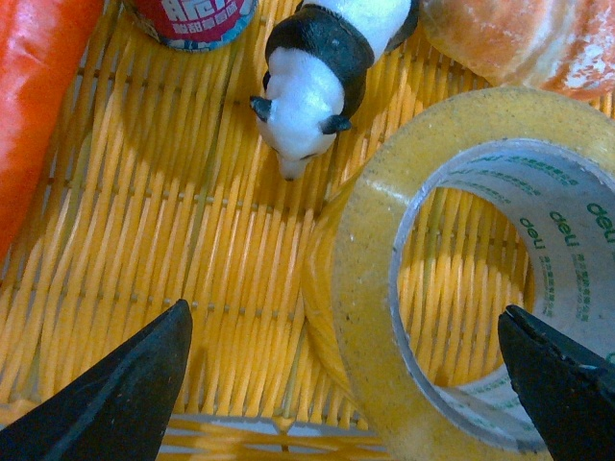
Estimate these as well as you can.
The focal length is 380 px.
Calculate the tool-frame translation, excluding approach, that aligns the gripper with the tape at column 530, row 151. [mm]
right: 53 mm and up: 37 mm
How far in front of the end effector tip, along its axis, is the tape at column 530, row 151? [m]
approx. 0.026 m
